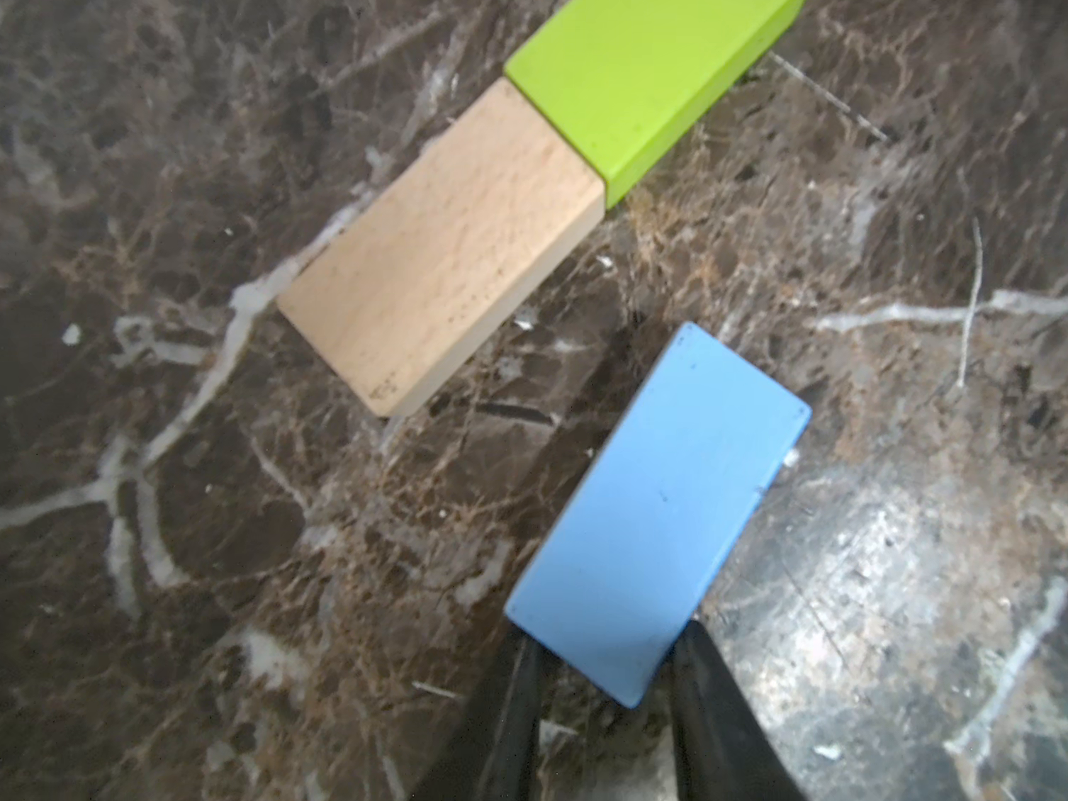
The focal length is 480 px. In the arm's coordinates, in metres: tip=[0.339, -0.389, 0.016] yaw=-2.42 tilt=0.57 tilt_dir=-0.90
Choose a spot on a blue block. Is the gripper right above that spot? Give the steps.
Blue block: at (657, 513)
Going straight down, the gripper lands at: (603, 646)
Error right in the image: about 0.010 m
Error up in the image: about 0.026 m
Image right, in the arm's axes = (cos(yaw), sin(yaw)) = (cos(-2.42), sin(-2.42)) = (-0.751, -0.661)
Image up, in the arm's axes = (-sin(yaw), cos(yaw)) = (0.661, -0.751)
Move = error right * image right + error up * image up = 0.010 * (-0.751, -0.661) + 0.026 * (0.661, -0.751) = (0.010, -0.026) m
Goal = tip + move = (0.339, -0.389) + (0.010, -0.026) = (0.349, -0.415) m
Distance to move = sqrt(0.010^2 + (-0.026)^2) = 0.028 m
Lined up (within 0.02 m)? 0.028 >= 0.02, so no
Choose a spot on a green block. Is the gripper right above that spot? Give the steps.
Green block: at (657, 56)
Going straight down, the gripper lands at: (603, 646)
Error right in the image: about 0.012 m
Error up in the image: about 0.107 m
Image right, in the arm's axes = (cos(yaw), sin(yaw)) = (cos(-2.42), sin(-2.42)) = (-0.751, -0.661)
Image up, in the arm's axes = (-sin(yaw), cos(yaw)) = (0.661, -0.751)
Move = error right * image right + error up * image up = 0.012 * (-0.751, -0.661) + 0.107 * (0.661, -0.751) = (0.062, -0.088) m
Goal = tip + move = (0.339, -0.389) + (0.062, -0.088) = (0.401, -0.477) m
Distance to move = sqrt(0.062^2 + (-0.088)^2) = 0.108 m
Lined up (within 0.02 m)? 0.108 >= 0.02, so no
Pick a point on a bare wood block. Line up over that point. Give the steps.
Bare wood block: at (444, 254)
Going straight down, the gripper lands at: (603, 646)
Error right in the image: about -0.029 m
Error up in the image: about 0.071 m
Image right, in the arm's axes = (cos(yaw), sin(yaw)) = (cos(-2.42), sin(-2.42)) = (-0.751, -0.661)
Image up, in the arm's axes = (-sin(yaw), cos(yaw)) = (0.661, -0.751)
Move = error right * image right + error up * image up = -0.029 * (-0.751, -0.661) + 0.071 * (0.661, -0.751) = (0.069, -0.034) m
Goal = tip + move = (0.339, -0.389) + (0.069, -0.034) = (0.408, -0.423) m
Distance to move = sqrt(0.069^2 + (-0.034)^2) = 0.077 m
Already lined up (within 0.02 m)? 0.077 >= 0.02, so no
